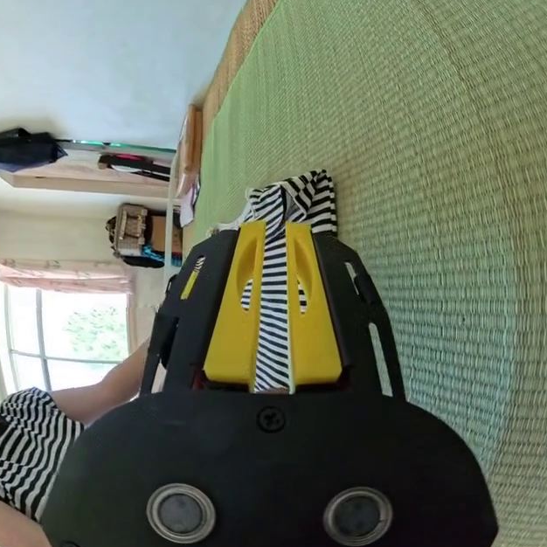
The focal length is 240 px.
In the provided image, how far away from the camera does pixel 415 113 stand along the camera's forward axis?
0.153 metres

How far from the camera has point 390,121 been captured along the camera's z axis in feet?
0.584

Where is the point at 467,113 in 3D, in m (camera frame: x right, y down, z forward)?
(0.139, -0.105, 0.114)

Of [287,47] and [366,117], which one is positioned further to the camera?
[287,47]

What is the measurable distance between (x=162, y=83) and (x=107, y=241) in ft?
8.983

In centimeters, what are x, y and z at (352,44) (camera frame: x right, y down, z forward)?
(9.6, -26.4, 19.5)

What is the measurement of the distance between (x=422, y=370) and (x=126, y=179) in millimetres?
2602

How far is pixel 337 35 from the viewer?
8.36 inches

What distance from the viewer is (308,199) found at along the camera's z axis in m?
0.267

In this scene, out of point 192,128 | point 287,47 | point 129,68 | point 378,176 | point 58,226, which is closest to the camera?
point 378,176

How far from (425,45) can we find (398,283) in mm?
210

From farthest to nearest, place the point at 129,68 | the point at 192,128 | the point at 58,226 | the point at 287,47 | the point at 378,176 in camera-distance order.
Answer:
the point at 58,226
the point at 192,128
the point at 129,68
the point at 287,47
the point at 378,176

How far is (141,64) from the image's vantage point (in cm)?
68.4

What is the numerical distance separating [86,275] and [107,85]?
283.0cm

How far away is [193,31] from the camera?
574 millimetres

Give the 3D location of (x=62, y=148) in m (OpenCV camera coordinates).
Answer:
(-1.394, -0.737, 1.097)

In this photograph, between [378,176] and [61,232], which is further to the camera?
[61,232]

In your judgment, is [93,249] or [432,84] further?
[93,249]

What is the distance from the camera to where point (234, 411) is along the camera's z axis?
5.3 centimetres

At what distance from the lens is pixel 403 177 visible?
177 mm

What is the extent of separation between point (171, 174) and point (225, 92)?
0.868 m

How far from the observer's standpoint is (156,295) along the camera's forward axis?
3201 mm

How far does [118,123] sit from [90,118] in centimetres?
17.3
